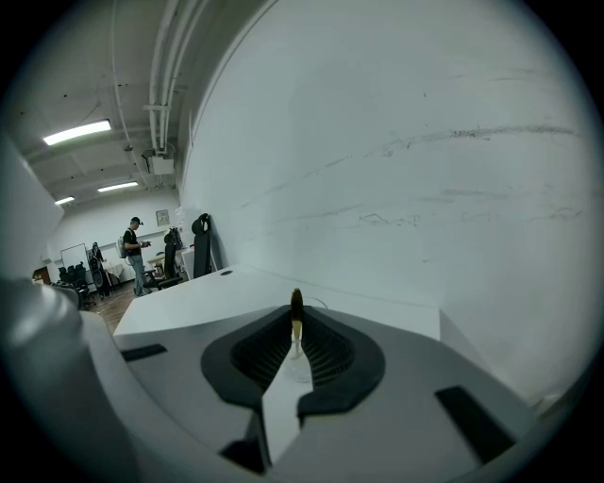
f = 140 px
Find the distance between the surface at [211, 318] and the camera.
Approx. 0.309 meters
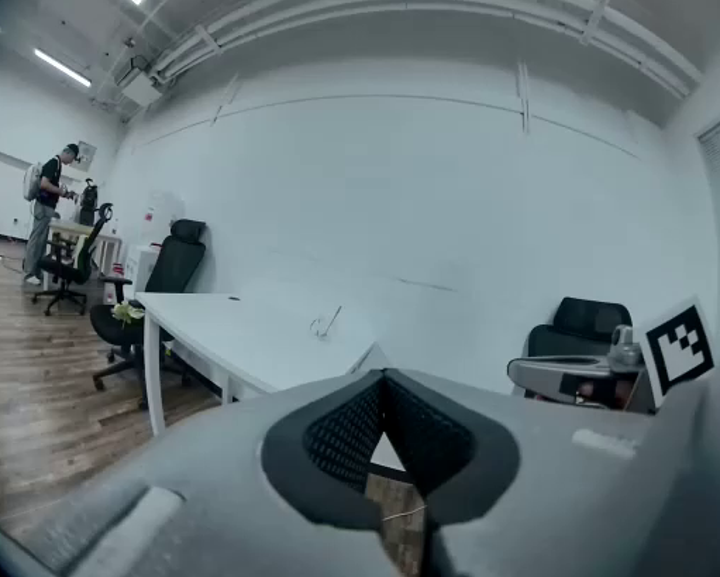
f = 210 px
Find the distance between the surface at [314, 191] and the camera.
Approx. 1.143 meters
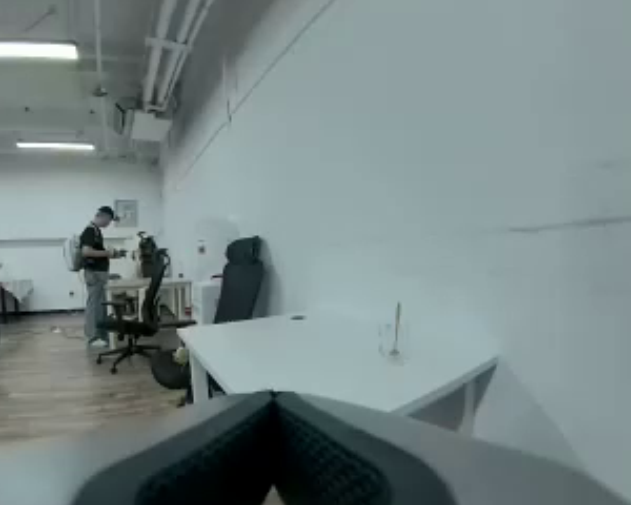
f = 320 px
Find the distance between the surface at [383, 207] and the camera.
Approx. 1.090 meters
